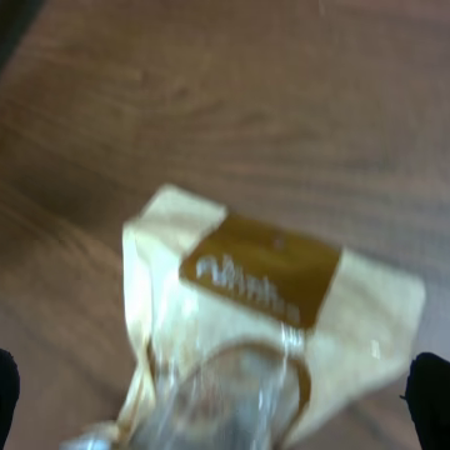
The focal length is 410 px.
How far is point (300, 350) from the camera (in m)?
0.18
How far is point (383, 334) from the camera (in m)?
0.20
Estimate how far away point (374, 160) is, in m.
0.23
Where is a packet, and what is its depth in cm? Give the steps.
Pixel: (273, 319)
Edge pixels: (126, 319), (377, 388)
Size in the image = sqrt((377 - 126)**2 + (388 - 319)**2) = 260 px
Physical size ~ 13.2 cm
Distance = focal length * physical size / size in the image = 410 * 13.2 / 260 = 20.8 cm
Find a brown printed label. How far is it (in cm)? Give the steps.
Pixel: (259, 264)
Edge pixels: (202, 240), (325, 292)
Size in the image = sqrt((325 - 202)**2 + (292 - 240)**2) = 134 px
Physical size ~ 6.9 cm
Distance = focal length * physical size / size in the image = 410 * 6.9 / 134 = 21.1 cm
